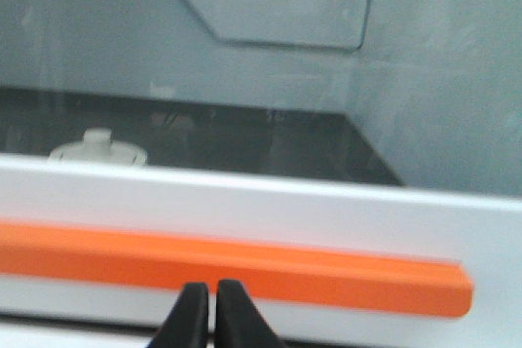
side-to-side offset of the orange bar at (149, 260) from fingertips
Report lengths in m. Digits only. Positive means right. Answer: -0.033
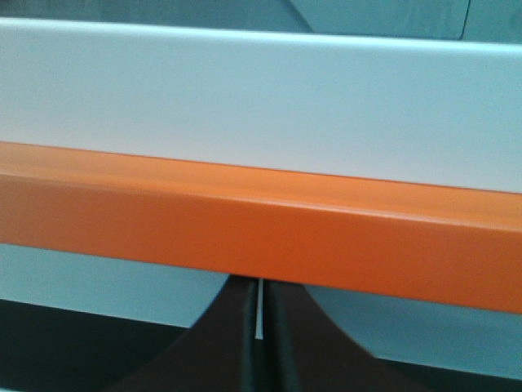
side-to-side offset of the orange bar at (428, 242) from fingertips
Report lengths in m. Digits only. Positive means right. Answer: 0.037
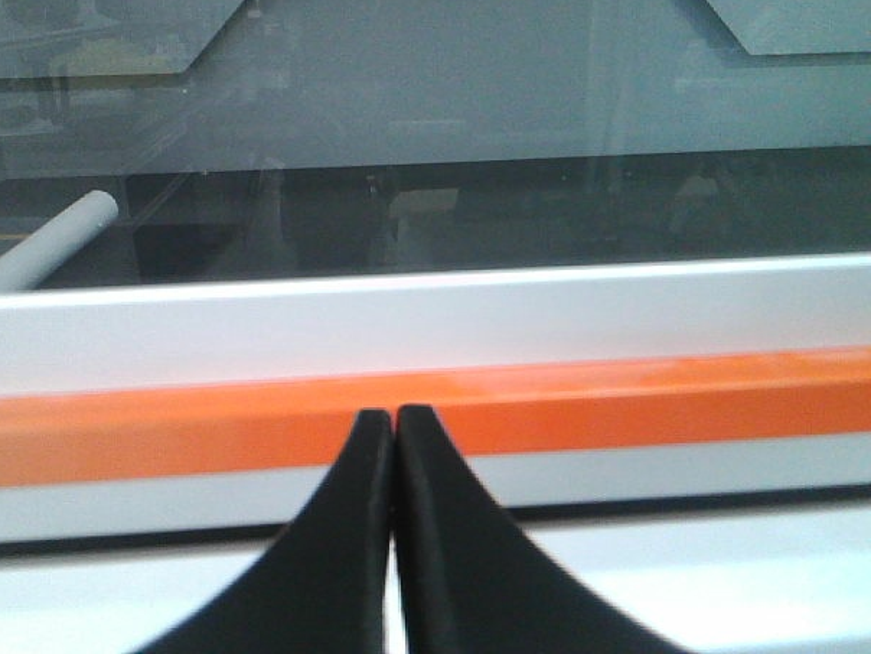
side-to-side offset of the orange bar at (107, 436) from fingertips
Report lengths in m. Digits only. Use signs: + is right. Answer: -0.093
